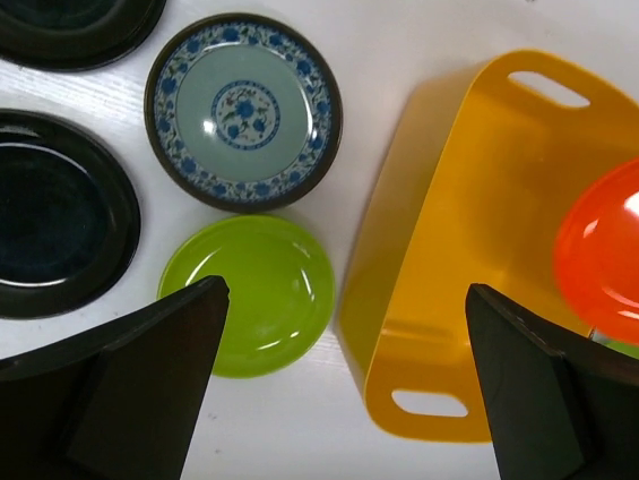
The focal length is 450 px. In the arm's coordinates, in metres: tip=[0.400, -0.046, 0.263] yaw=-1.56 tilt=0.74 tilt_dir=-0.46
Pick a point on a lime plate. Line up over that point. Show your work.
Lime plate: at (273, 263)
Spot straight below the gripper: (244, 193)
Offset right in the picture: about 0.021 m
Offset up in the picture: about -0.063 m
Picture right, in the arm's axes = (cos(yaw), sin(yaw)) = (cos(-1.56), sin(-1.56)) = (0.011, -1.000)
Picture up, in the arm's axes = (-sin(yaw), cos(yaw)) = (1.000, 0.011)
Move = offset right * picture right + offset up * picture up = 0.021 * (0.011, -1.000) + (-0.063) * (1.000, 0.011) = (-0.063, -0.022) m
Goal = tip + move = (0.400, -0.046) + (-0.063, -0.022) = (0.337, -0.068) m
Distance to move = sqrt((-0.063)^2 + (-0.022)^2) = 0.067 m
Lined up before moving (within 0.02 m)? 0.067 >= 0.02, so no
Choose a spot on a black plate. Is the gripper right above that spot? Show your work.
Black plate: at (69, 205)
Spot straight below the gripper: (244, 193)
Offset right in the picture: about -0.126 m
Offset up in the picture: about -0.003 m
Picture right, in the arm's axes = (cos(yaw), sin(yaw)) = (cos(-1.56), sin(-1.56)) = (0.011, -1.000)
Picture up, in the arm's axes = (-sin(yaw), cos(yaw)) = (1.000, 0.011)
Move = offset right * picture right + offset up * picture up = -0.126 * (0.011, -1.000) + (-0.003) * (1.000, 0.011) = (-0.004, 0.126) m
Goal = tip + move = (0.400, -0.046) + (-0.004, 0.126) = (0.396, 0.080) m
Distance to move = sqrt((-0.004)^2 + 0.126^2) = 0.126 m
Lined up (within 0.02 m)? 0.126 >= 0.02, so no
